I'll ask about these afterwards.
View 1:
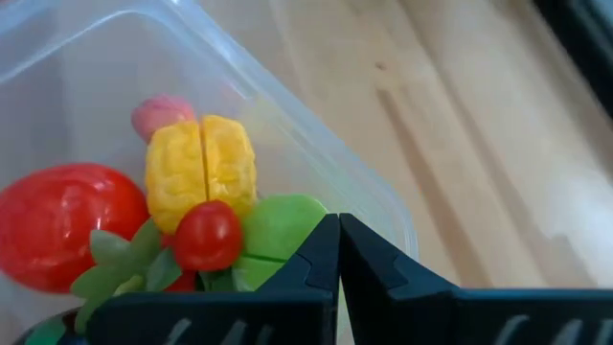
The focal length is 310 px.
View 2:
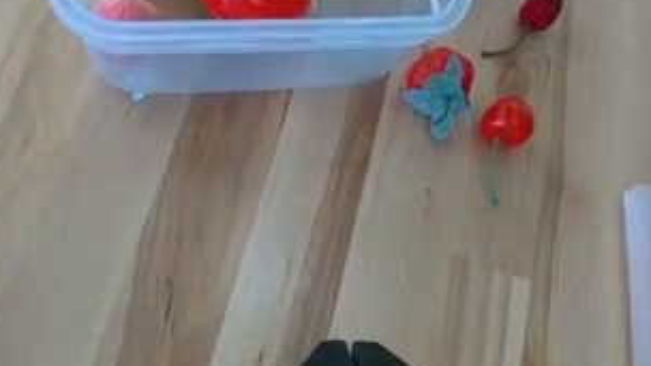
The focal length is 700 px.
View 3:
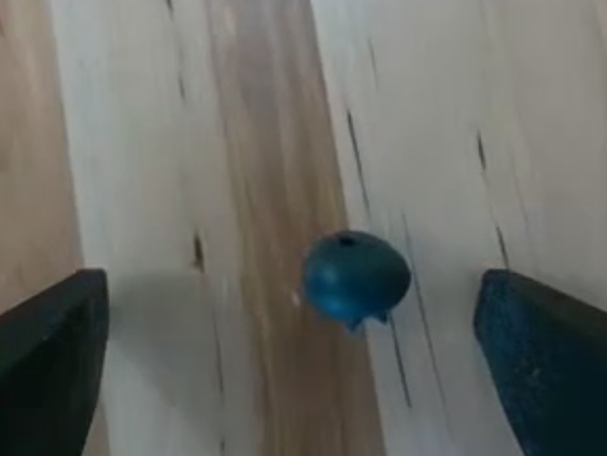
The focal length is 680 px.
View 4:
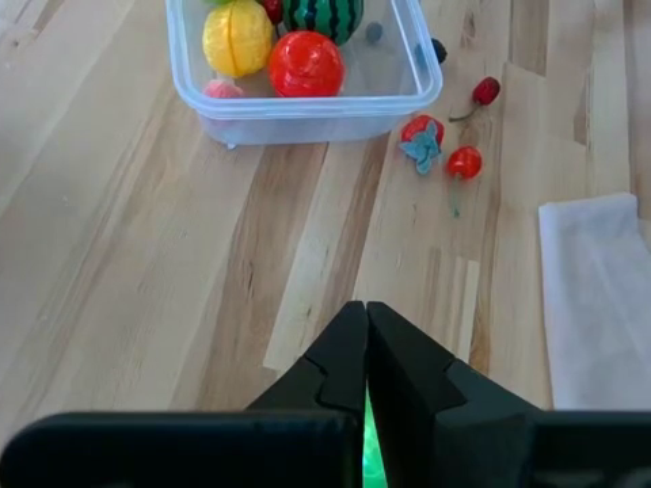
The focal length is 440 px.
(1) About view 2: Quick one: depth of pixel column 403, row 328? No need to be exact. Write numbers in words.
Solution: twenty-nine centimetres
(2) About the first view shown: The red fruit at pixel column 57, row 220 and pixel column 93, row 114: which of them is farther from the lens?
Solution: pixel column 93, row 114
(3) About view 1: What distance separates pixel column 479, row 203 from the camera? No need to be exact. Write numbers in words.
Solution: eighteen centimetres
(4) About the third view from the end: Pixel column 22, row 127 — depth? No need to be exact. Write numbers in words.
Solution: twenty-nine centimetres
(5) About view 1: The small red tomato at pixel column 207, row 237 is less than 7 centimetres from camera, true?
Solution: no
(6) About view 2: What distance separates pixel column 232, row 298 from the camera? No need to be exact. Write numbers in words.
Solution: twenty-eight centimetres
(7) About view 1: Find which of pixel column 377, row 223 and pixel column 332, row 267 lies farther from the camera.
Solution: pixel column 377, row 223
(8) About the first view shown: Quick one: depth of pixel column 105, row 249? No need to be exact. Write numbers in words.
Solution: twelve centimetres
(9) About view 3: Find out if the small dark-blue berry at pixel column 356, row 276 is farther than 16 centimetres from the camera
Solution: no
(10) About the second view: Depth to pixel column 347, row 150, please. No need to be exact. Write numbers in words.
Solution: thirty-three centimetres
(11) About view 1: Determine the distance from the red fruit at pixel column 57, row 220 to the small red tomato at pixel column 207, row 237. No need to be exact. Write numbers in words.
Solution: seven centimetres
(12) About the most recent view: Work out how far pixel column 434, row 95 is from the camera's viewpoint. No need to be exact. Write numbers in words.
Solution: twenty-seven centimetres
